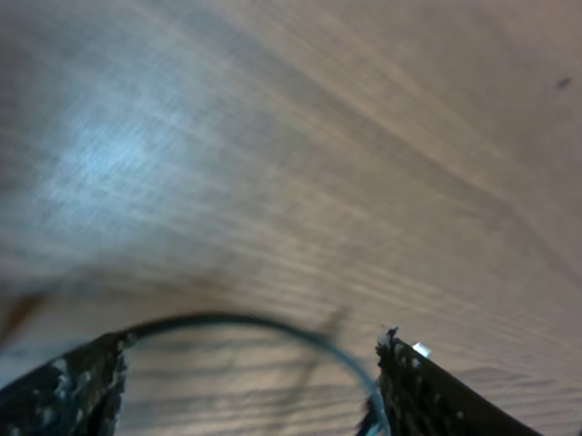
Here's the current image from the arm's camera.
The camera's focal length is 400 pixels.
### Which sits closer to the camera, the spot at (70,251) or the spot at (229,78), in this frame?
the spot at (70,251)

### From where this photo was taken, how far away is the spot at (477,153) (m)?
0.226 meters

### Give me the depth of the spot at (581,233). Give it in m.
0.329 meters

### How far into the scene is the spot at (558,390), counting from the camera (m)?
0.347 meters

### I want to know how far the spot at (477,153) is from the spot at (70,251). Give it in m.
0.208 meters

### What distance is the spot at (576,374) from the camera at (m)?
0.367 meters

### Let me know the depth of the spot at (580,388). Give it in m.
0.377 meters

